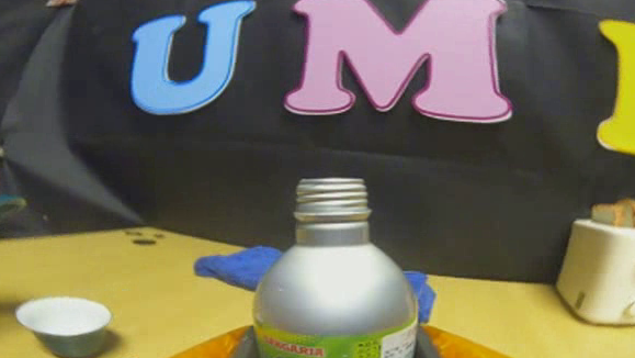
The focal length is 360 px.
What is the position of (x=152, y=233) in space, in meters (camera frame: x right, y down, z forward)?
(-0.316, 0.112, 0.614)

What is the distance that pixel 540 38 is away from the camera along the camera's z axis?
1.267 ft

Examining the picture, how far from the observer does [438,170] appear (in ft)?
1.489

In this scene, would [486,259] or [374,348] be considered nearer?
[374,348]

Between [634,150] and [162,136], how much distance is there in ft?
2.479

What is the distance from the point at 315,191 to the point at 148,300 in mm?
329

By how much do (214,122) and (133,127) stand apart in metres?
0.167

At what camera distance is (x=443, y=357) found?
106mm

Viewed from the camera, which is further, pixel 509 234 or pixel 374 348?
pixel 509 234

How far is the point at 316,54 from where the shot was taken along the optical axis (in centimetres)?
48.7

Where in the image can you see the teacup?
[66, 324]

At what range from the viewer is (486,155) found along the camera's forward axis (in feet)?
1.408

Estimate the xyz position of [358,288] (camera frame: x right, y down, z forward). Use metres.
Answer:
(0.013, 0.041, 0.110)

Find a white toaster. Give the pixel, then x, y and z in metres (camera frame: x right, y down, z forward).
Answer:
(618, 272), at (0.355, 0.118, 0.290)

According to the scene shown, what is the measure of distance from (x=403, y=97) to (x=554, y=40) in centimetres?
24.8

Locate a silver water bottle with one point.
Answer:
[332,348]

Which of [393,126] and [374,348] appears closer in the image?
[374,348]

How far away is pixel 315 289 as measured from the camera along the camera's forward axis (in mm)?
111

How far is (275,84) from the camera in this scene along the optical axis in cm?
51.2

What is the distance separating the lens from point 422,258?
0.481 metres
